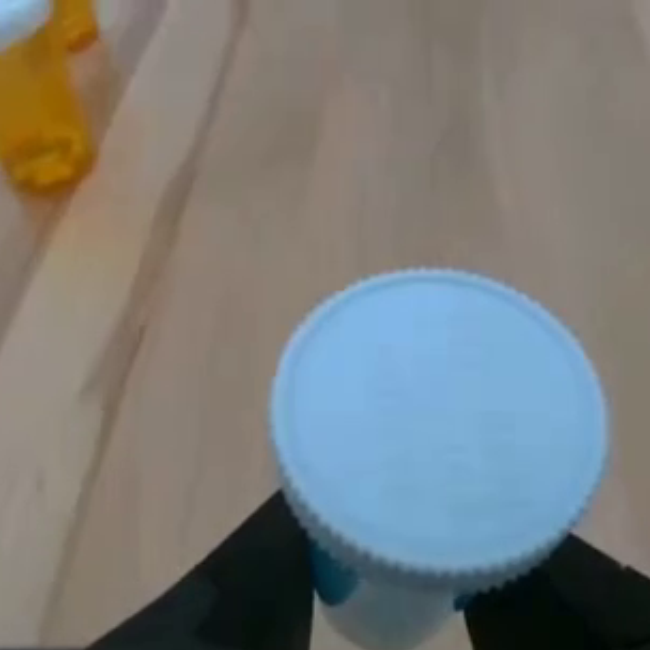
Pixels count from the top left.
Would a rightward swipe starting at the bottle near 26,107, as seen by the camera, head toward the white cap near 441,439?
=> yes
If the true camera distance of the white cap near 441,439 were mistakenly recorded as the distance of the bottle near 26,107, would the recorded value for the bottle near 26,107 be too low or too high?
=> too low
Suppose a detector swapped the horizontal pixel positions of the bottle near 26,107 and the white cap near 441,439, with x growing rightward. Would the x-value it gives the white cap near 441,439 be too small or too large?
=> too small
When a scanner sweeps this picture from top to bottom, does it reach the white cap near 441,439 earlier than the bottle near 26,107?
=> no
